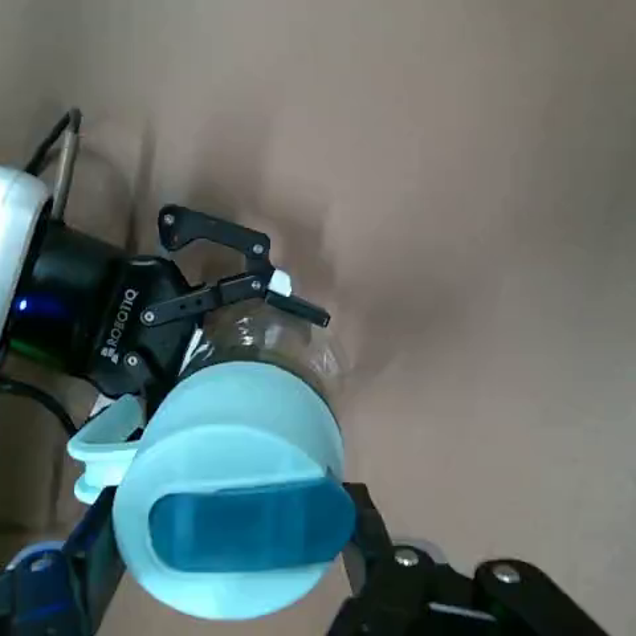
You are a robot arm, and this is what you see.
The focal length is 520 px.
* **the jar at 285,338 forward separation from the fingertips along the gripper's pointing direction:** 10.0 centimetres
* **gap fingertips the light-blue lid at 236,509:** 3.4 centimetres
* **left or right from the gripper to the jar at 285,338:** right
